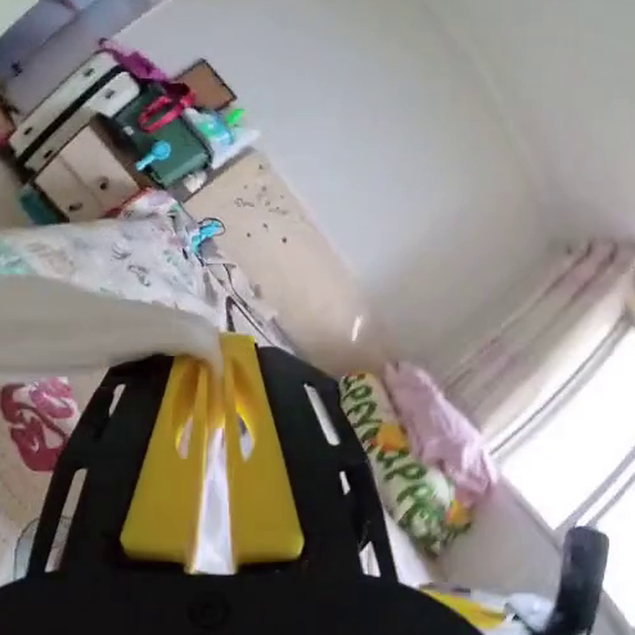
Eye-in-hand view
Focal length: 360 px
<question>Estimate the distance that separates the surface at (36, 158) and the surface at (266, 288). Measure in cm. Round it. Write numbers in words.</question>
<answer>two hundred twenty-four centimetres</answer>
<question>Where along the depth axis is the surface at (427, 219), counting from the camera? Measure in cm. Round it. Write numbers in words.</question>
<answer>three hundred fifty-eight centimetres</answer>
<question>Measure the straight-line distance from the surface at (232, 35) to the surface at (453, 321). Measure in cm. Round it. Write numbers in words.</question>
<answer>three hundred sixty centimetres</answer>
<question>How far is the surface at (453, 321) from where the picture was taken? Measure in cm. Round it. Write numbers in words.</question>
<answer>three hundred ninety-seven centimetres</answer>
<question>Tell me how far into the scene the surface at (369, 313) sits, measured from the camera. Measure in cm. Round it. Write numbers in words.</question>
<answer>three hundred sixty-eight centimetres</answer>
